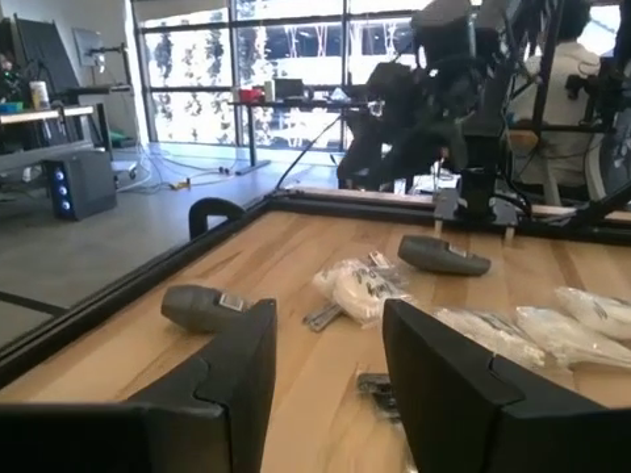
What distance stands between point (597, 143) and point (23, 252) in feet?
10.991

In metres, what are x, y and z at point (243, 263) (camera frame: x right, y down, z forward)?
(-0.100, 0.038, 0.588)

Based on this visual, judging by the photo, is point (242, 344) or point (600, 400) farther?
point (600, 400)

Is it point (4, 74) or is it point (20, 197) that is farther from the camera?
point (20, 197)

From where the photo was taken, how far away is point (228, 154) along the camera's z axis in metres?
5.040

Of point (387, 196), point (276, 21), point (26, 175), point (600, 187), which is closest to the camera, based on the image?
point (387, 196)

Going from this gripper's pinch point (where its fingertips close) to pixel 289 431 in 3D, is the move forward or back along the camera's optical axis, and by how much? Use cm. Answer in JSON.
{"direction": "forward", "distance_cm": 19.8}

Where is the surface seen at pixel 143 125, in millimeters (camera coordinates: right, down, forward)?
(-2046, -1322, 4989)

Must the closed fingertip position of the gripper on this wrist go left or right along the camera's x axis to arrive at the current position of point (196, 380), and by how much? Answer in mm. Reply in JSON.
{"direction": "left", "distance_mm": 23}

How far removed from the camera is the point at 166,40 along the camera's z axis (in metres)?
4.776

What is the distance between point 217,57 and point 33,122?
2124mm

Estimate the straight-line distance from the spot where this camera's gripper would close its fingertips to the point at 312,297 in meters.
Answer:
0.388

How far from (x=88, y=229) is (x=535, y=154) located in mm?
3021

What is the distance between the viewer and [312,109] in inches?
172.94

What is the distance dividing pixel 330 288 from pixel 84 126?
391.1 cm

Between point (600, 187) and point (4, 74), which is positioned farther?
point (4, 74)

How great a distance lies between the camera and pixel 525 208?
696mm

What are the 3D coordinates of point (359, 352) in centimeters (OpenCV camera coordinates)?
(4.0, 10.8, 39.6)

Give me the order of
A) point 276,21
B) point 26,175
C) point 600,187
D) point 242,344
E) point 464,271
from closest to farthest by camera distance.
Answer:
point 242,344, point 464,271, point 600,187, point 26,175, point 276,21

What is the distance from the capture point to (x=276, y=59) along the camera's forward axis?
4.564 m

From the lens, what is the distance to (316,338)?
0.419m

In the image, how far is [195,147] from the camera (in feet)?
16.784

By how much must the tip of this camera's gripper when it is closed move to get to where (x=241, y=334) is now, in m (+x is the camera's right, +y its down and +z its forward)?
(-0.020, -0.001, -0.029)

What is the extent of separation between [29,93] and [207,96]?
1957mm

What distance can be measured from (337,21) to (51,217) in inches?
128.19

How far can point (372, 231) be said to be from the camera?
0.697 m

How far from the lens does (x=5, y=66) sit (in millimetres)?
3363
